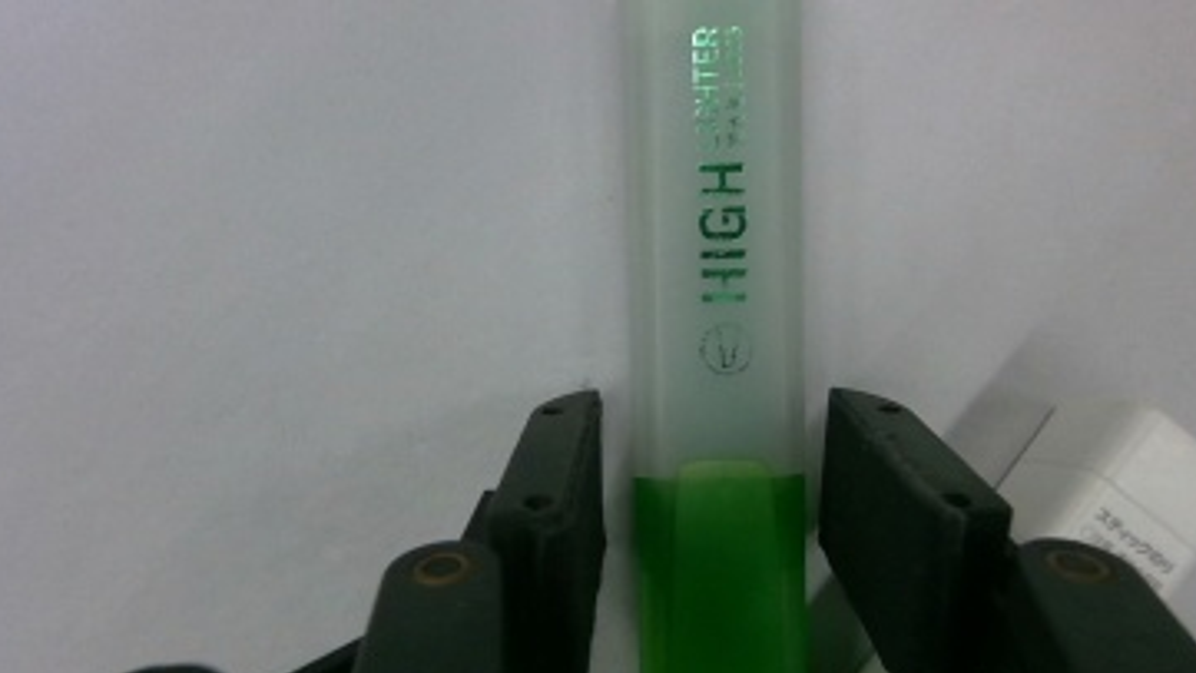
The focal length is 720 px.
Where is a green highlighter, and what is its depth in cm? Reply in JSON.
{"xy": [710, 48], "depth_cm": 9.5}
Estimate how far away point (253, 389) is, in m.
0.11
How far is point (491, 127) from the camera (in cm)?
10.9
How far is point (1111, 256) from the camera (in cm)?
11.1
